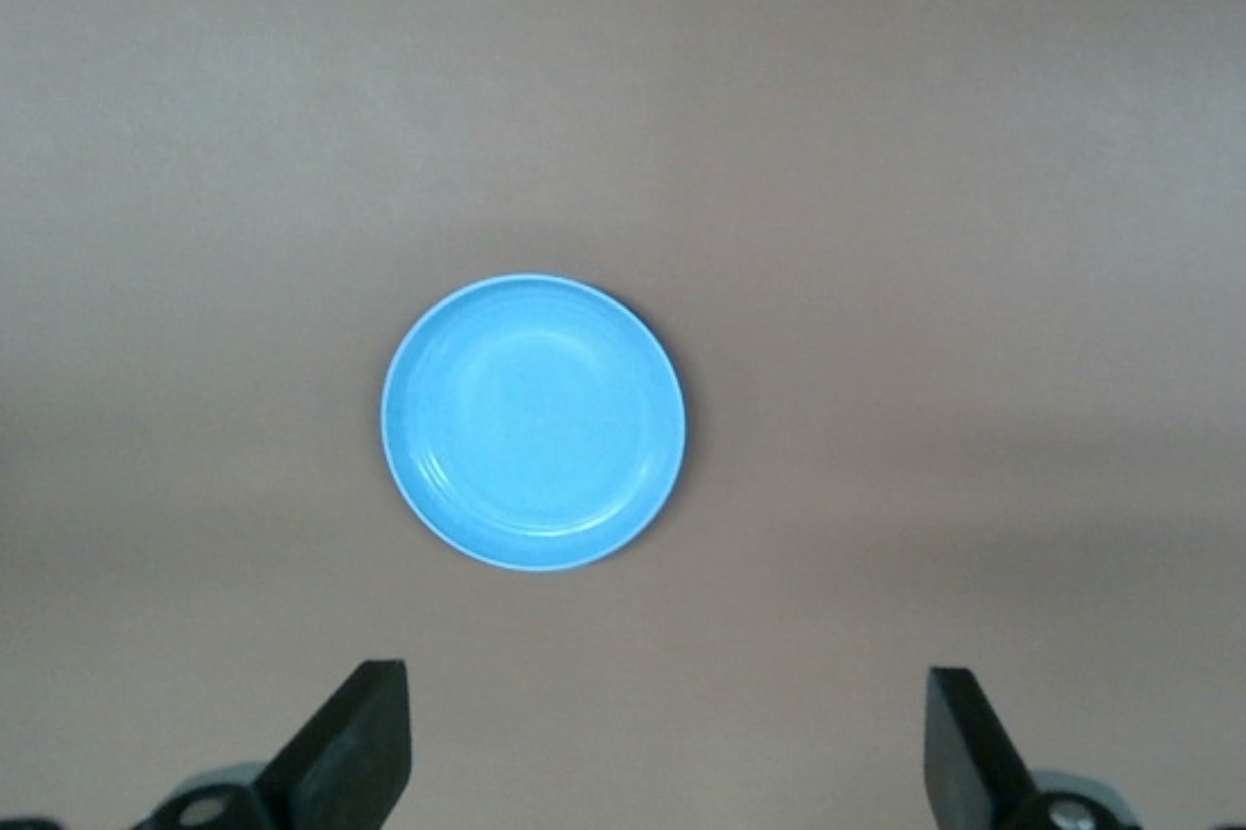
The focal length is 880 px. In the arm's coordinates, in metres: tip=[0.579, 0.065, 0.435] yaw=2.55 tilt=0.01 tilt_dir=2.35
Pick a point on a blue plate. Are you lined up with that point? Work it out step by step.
Blue plate: pixel (533, 417)
Where the gripper would land: (703, 375)
Offset right in the picture ≈ -0.115 m
Offset up in the picture ≈ -0.026 m
Picture right, in the arm's axes = (cos(yaw), sin(yaw)) = (cos(2.55), sin(2.55)) = (-0.830, 0.558)
Picture up, in the arm's axes = (-sin(yaw), cos(yaw)) = (-0.558, -0.830)
Move = offset right * picture right + offset up * picture up = -0.115 * (-0.830, 0.558) + (-0.026) * (-0.558, -0.830) = (0.110, -0.043) m
Target = tip + move = (0.579, 0.065) + (0.110, -0.043) = (0.689, 0.022) m
Distance to move = sqrt(0.110^2 + (-0.043)^2) = 0.118 m
Lined up (within 0.02 m)? 0.118 >= 0.02, so no
